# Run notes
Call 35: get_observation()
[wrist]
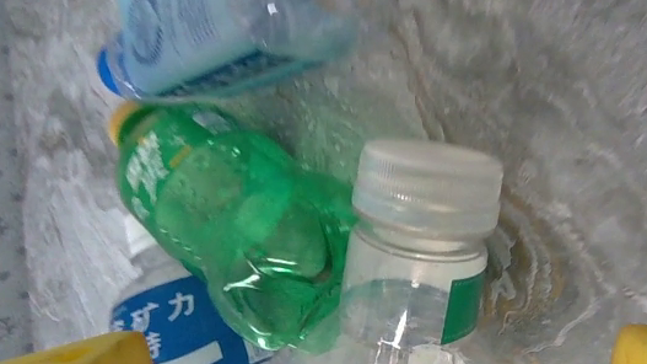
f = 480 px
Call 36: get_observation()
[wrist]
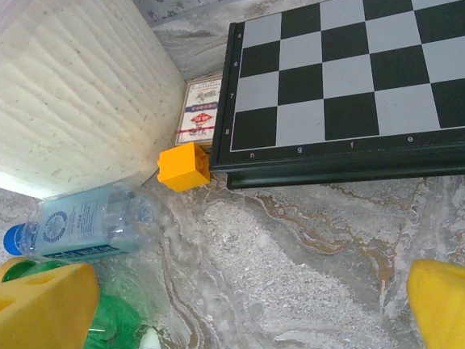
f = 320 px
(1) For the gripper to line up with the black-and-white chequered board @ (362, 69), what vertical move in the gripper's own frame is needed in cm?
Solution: up: 2.8
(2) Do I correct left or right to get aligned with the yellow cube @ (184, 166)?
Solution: left
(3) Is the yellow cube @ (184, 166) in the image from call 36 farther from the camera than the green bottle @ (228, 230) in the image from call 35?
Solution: yes
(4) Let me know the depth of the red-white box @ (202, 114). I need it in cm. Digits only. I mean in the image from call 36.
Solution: 33.2
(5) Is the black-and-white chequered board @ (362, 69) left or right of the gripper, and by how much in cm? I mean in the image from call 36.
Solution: right: 9.3
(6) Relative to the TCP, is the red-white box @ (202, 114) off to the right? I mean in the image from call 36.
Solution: no
